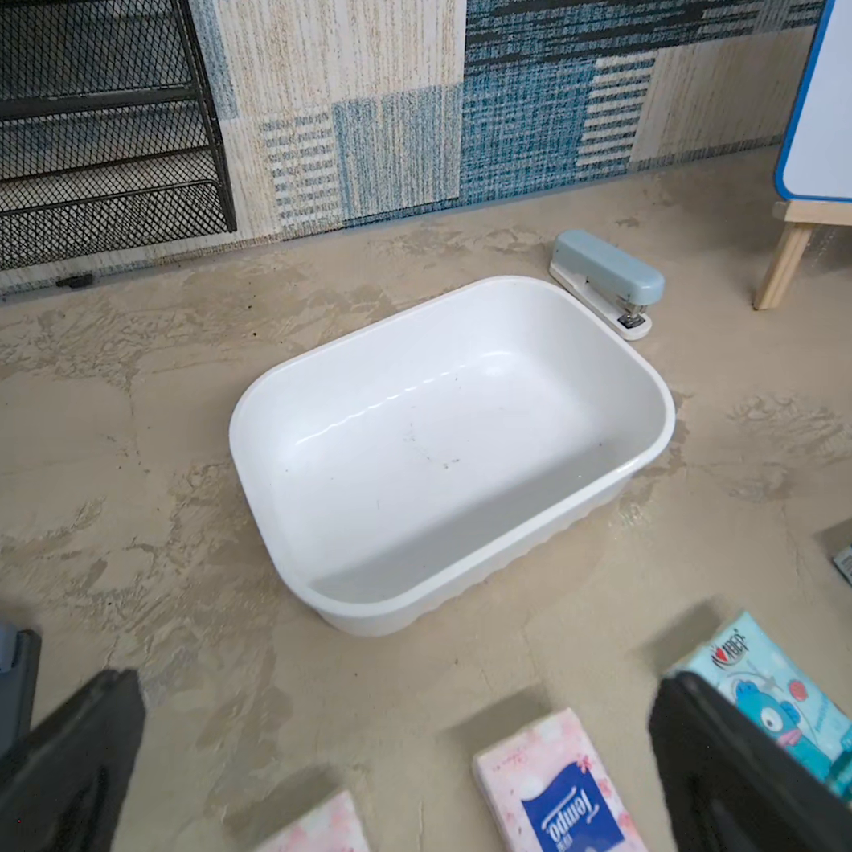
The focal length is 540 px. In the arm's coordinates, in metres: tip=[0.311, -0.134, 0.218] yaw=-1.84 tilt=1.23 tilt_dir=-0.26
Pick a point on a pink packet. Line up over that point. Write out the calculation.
Pink packet: at (567, 829)
Going straight down, the gripper lands at: (412, 844)
Offset right in the image ≈ 0.063 m
Offset up in the image ≈ 0.002 m
Image right, in the arm's axes = (cos(yaw), sin(yaw)) = (cos(-1.84), sin(-1.84)) = (-0.266, -0.964)
Image up, in the arm's axes = (-sin(yaw), cos(yaw)) = (0.964, -0.266)
Move = offset right · image right + offset up · image up = 0.063 · (-0.266, -0.964) + 0.002 · (0.964, -0.266) = (-0.015, -0.061) m
Target = tip + move = (0.311, -0.134) + (-0.015, -0.061) = (0.296, -0.195) m
Length of the move = √((-0.015)² + (-0.061)²) = 0.063 m
Lined up to begin with (within 0.02 m)? 0.063 ≥ 0.02, so no
